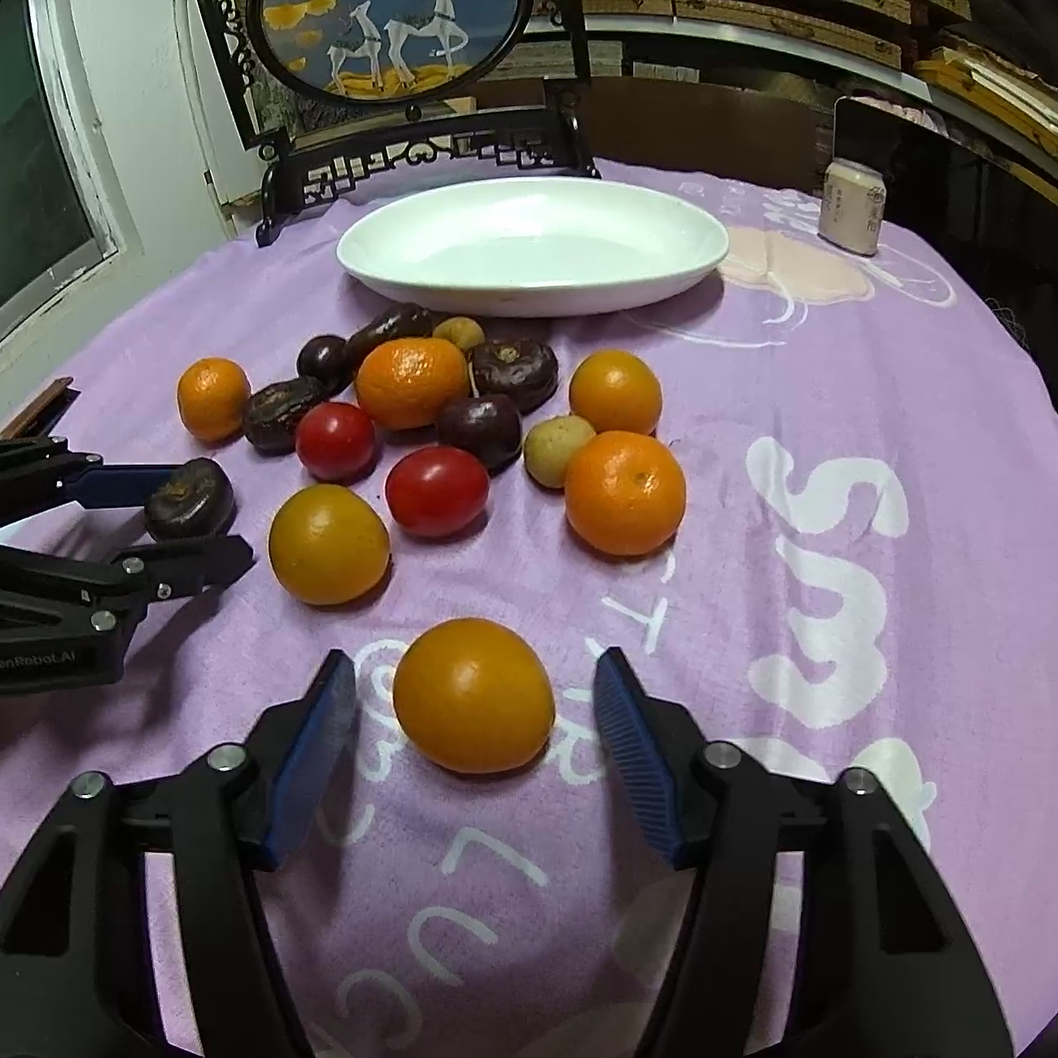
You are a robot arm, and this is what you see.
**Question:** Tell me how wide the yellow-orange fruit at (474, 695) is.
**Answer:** 3.5 centimetres

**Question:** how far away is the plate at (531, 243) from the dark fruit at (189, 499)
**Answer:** 28.4 centimetres

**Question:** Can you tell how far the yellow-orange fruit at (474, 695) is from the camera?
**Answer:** 10.0 centimetres

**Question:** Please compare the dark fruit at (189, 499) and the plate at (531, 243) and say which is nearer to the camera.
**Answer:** the dark fruit

